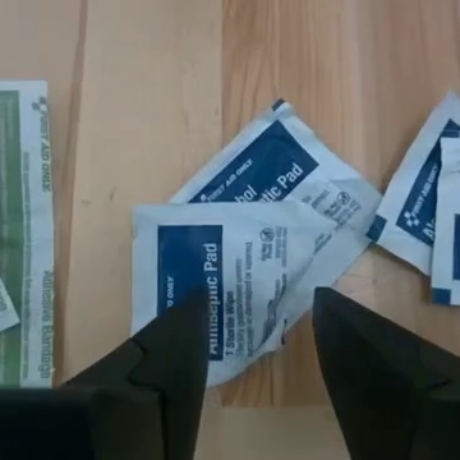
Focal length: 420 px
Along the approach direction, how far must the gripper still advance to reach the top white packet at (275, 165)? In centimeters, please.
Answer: 2.8 cm.
